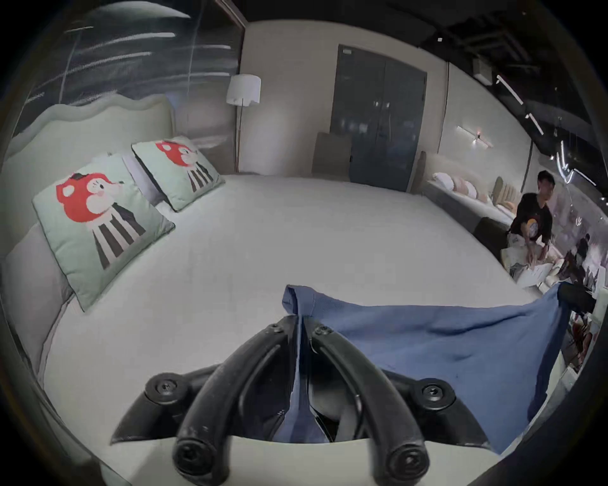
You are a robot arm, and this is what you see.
(1) Which of these two is further from the camera: the point at x=403, y=261, the point at x=423, y=139?
Solution: The point at x=423, y=139 is further.
(2) The point at x=333, y=296 closer than 20 inches to the lens? Write 1 for yes and 0 for no.
Solution: 1
(3) Compared to the point at x=349, y=259, how much farther from the lens is the point at x=404, y=128? No need to be exact.
Solution: Approximately 65 inches.
(4) Between the point at x=349, y=259 and the point at x=333, y=296, what's the distance? No need to be exact.
Solution: approx 6 inches
